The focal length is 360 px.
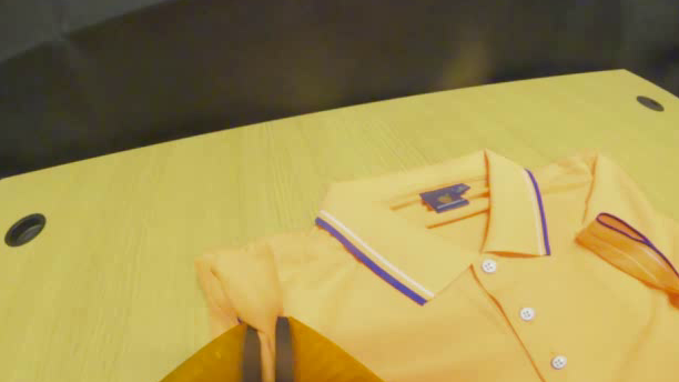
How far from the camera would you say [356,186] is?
279 millimetres

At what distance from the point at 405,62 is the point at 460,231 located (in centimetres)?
29.0

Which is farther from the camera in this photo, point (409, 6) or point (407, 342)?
point (409, 6)

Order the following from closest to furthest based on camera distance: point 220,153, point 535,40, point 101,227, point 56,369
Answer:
point 56,369 → point 101,227 → point 220,153 → point 535,40

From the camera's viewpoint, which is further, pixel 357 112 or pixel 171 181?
pixel 357 112

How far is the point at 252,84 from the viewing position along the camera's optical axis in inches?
16.00

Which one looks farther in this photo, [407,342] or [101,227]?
[101,227]

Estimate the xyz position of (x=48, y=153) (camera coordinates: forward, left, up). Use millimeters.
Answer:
(398, 432, 57)

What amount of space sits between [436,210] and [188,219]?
19.9cm

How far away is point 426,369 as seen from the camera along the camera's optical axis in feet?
0.52

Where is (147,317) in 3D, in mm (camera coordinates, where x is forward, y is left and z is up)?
(197, 122, -99)

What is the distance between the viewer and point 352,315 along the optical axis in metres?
0.19

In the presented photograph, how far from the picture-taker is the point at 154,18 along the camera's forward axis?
0.33 m

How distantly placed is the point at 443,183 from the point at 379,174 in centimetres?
6.0

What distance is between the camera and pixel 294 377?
10.1 cm

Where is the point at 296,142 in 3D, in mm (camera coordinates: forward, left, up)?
(365, 44, 57)

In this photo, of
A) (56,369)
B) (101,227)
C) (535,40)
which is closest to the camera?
(56,369)

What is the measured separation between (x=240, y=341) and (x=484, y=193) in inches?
8.28

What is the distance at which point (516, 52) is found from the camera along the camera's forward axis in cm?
44.9

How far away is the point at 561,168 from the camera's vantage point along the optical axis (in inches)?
10.93

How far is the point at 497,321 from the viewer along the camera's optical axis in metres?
0.18

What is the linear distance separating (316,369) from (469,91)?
17.02 inches

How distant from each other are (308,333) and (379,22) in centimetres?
39.5
